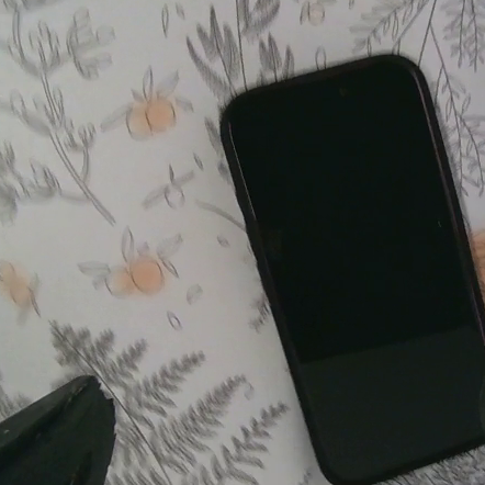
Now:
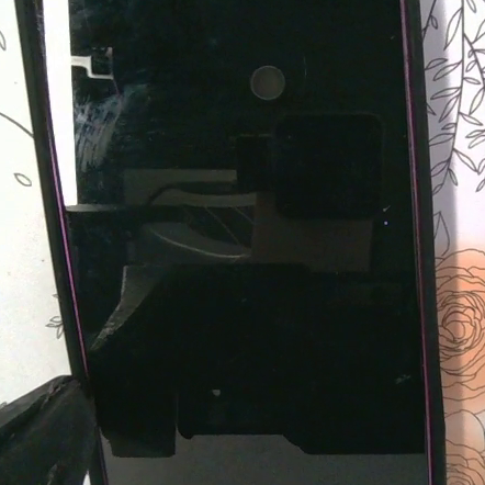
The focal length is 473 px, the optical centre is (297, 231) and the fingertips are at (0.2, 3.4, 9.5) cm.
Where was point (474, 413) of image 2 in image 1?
out of view
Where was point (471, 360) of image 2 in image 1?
out of view
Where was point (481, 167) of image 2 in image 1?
[479, 182]
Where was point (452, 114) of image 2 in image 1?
[457, 157]
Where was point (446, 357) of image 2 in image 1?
[483, 295]
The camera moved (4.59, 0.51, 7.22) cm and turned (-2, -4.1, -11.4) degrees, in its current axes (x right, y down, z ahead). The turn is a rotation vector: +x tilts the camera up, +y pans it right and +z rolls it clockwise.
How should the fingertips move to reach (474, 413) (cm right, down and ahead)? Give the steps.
Match in image 1: out of view, so can't triangulate
Estimated depth ≈ 11.3 cm
Right of the camera = (x - centre x) × depth / focal length = (474 - 297) × 11.3 / 473 = 4.2 cm
Down from the camera = (y - centre y) × depth / focal length = (413 - 231) × 11.3 / 473 = 4.3 cm
From the fingertips = (right, down, depth) - fingertips = (4.2, 4.3, 11.3) - (0.2, 3.4, 9.5) = (4.0, 0.9, 1.8) cm
Between the fingers? maybe
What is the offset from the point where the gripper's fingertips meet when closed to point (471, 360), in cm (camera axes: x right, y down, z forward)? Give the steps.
Match in image 1: out of view, so can't triangulate
Estimated depth ≈ 11.2 cm
Right of the camera = (x - centre x) × depth / focal length = (471 - 297) × 11.2 / 473 = 4.1 cm
Down from the camera = (y - centre y) × depth / focal length = (360 - 231) × 11.2 / 473 = 3.1 cm
From the fingertips = (right, down, depth) - fingertips = (4.1, 3.1, 11.2) - (0.2, 3.4, 9.5) = (3.9, -0.3, 1.7) cm
Between the fingers? no
